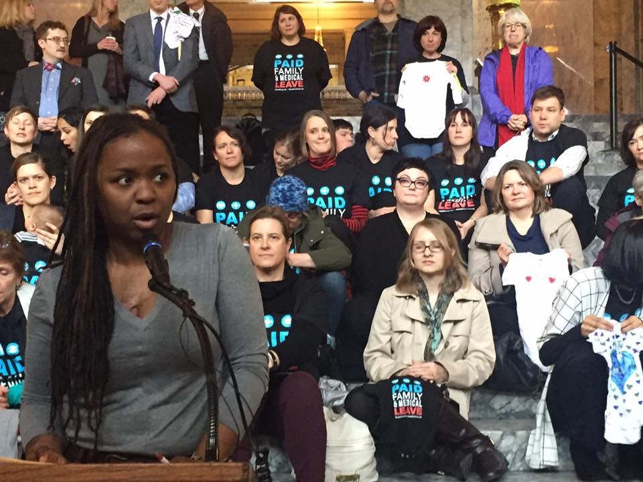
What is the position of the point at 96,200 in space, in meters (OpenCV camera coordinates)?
(-0.44, -0.08, 2.26)

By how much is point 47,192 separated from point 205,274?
4024 mm

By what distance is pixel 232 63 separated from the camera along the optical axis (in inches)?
641

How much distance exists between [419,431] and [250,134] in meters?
3.96

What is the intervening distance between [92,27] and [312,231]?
358 centimetres

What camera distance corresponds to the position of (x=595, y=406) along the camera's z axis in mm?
4707

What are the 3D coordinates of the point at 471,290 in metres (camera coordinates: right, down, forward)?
(0.68, 0.22, 5.19)

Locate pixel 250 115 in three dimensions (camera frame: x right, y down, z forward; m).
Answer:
(-0.53, -0.94, 8.67)

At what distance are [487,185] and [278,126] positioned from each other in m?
1.90

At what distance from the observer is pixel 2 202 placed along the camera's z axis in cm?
650

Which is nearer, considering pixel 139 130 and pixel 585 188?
pixel 139 130

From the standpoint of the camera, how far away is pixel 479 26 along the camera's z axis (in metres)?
12.0

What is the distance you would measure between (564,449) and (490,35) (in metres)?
7.71

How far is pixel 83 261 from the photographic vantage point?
2285 mm

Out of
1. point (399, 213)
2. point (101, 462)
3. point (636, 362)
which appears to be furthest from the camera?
point (399, 213)

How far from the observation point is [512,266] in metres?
5.55

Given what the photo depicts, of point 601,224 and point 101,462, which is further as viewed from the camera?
point 601,224

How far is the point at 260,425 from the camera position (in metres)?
4.46

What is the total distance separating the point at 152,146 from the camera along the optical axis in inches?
87.7

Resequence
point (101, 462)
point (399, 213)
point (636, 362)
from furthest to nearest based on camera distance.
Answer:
point (399, 213), point (636, 362), point (101, 462)

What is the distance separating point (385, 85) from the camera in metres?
8.16

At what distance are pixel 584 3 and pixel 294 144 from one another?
6.25 meters

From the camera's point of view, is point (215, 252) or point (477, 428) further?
point (477, 428)
